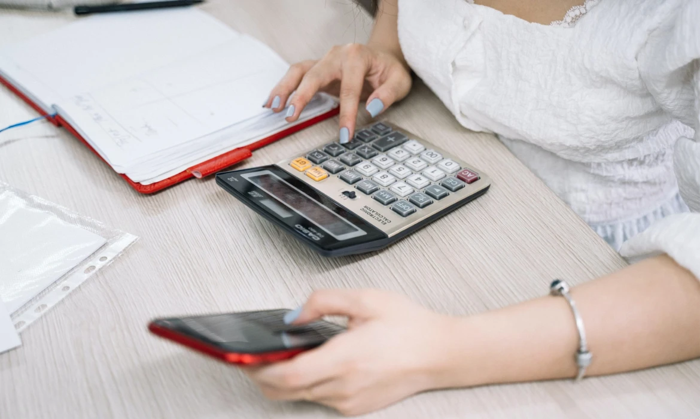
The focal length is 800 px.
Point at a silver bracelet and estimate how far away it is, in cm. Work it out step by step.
Pixel: (581, 331)
Edge pixels: (560, 279), (585, 373)
Span in pixels = √((585 - 560)² + (373 - 279)²) = 97 px
Actual span ≈ 6.4 cm
Depth = focal length × actual span / span in pixels = 800 × 6.4 / 97 = 52.8 cm
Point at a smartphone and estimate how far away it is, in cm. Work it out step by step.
Pixel: (245, 335)
Edge pixels: (148, 329), (343, 331)
Span in pixels = √((343 - 148)² + (331 - 329)²) = 195 px
Actual span ≈ 11.8 cm
Depth = focal length × actual span / span in pixels = 800 × 11.8 / 195 = 48.4 cm
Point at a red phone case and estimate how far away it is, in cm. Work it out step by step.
Pixel: (222, 353)
Edge pixels: (148, 329), (300, 353)
Span in pixels = √((300 - 148)² + (353 - 329)²) = 154 px
Actual span ≈ 8.7 cm
Depth = focal length × actual span / span in pixels = 800 × 8.7 / 154 = 45.2 cm
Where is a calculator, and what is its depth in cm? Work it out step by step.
Pixel: (359, 189)
Edge pixels: (222, 187), (487, 179)
Span in pixels = √((487 - 222)² + (187 - 179)²) = 265 px
Actual span ≈ 21.8 cm
Depth = focal length × actual span / span in pixels = 800 × 21.8 / 265 = 65.8 cm
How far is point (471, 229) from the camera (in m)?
0.639
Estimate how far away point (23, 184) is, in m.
0.694
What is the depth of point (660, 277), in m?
0.549
